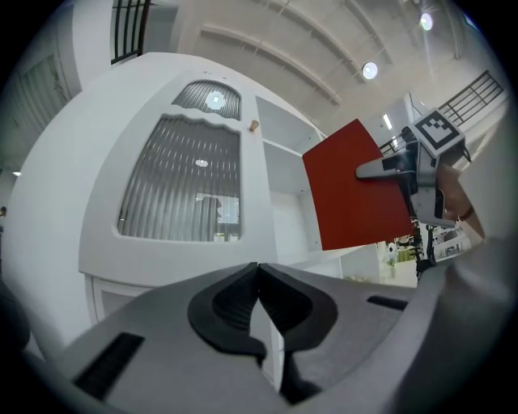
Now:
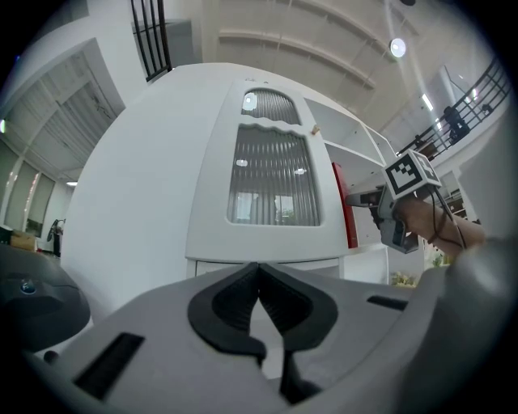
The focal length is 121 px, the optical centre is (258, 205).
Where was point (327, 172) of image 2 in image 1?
[258, 174]
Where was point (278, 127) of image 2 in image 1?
[207, 119]
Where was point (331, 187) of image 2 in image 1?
[260, 192]
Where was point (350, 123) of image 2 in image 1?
[304, 129]
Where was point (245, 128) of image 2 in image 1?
[168, 119]
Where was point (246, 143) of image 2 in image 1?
[166, 137]
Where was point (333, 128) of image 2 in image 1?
[287, 132]
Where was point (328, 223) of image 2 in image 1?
[250, 237]
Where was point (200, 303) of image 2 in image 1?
on the gripper
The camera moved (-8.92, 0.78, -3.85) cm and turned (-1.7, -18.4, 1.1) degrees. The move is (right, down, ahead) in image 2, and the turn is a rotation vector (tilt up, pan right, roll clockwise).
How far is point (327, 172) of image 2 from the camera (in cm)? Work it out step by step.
In image 1: (258, 174)
Lens distortion: too large to triangulate
Estimated depth ≈ 26.1 cm
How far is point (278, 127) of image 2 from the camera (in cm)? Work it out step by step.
In image 1: (207, 119)
Lens distortion: too large to triangulate
Estimated depth ≈ 28.3 cm
